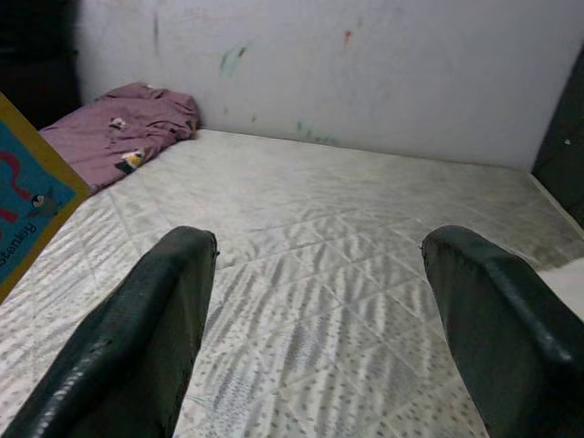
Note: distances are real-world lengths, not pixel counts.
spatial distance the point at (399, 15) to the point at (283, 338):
42.4in
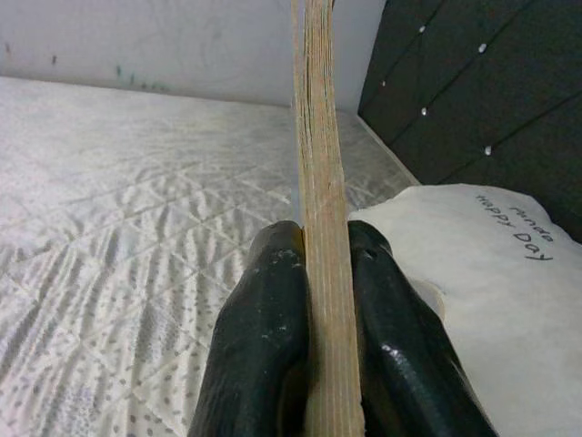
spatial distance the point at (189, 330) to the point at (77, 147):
23.2in
